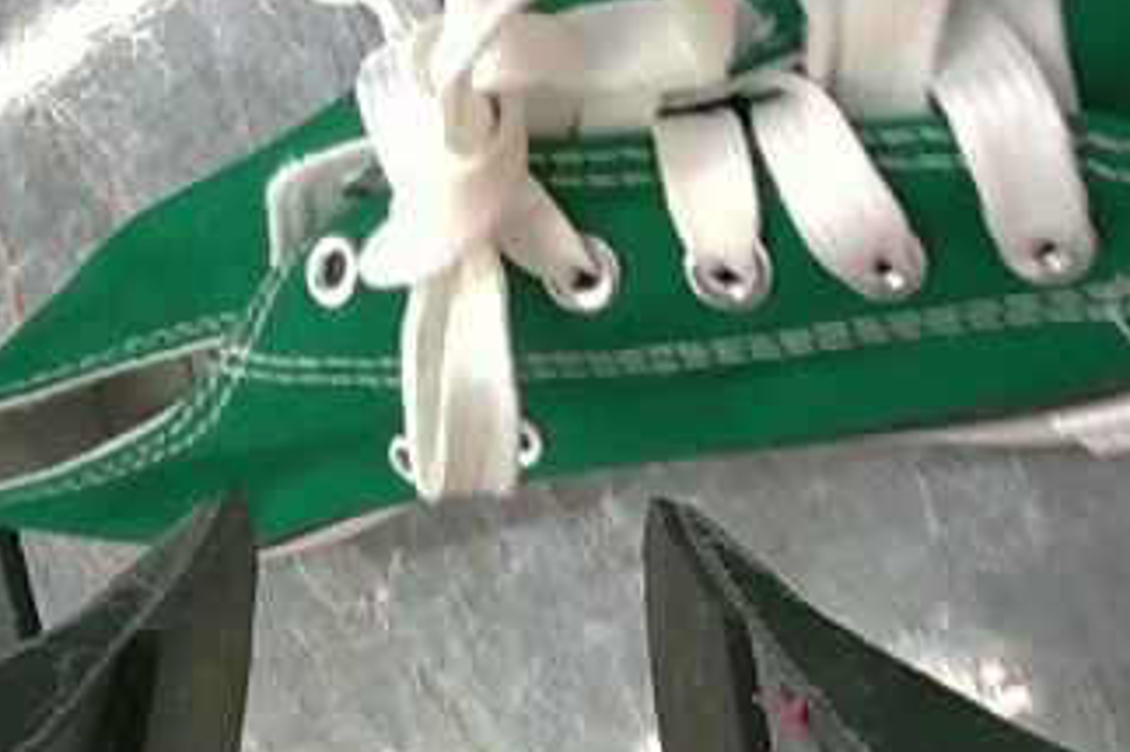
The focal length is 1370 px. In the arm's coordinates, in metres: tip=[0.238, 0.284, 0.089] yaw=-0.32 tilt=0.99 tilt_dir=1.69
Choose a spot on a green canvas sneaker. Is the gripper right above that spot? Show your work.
Green canvas sneaker: pixel (1107, 85)
Going straight down, the gripper lands at: (730, 480)
Offset right in the picture ≈ 0.062 m
Offset up in the picture ≈ 0.048 m
Picture right, in the arm's axes = (cos(yaw), sin(yaw)) = (cos(-0.32), sin(-0.32)) = (0.949, -0.315)
Picture up, in the arm's axes = (-sin(yaw), cos(yaw)) = (0.315, 0.949)
Move = offset right × picture right + offset up × picture up = 0.062 × (0.949, -0.315) + 0.048 × (0.315, 0.949) = (0.074, 0.026) m
Goal = tip + move = (0.238, 0.284) + (0.074, 0.026) = (0.312, 0.310) m
Distance to move = √(0.074² + 0.026²) = 0.078 m
Lined up (within 0.02 m)? 0.078 ≥ 0.02, so no
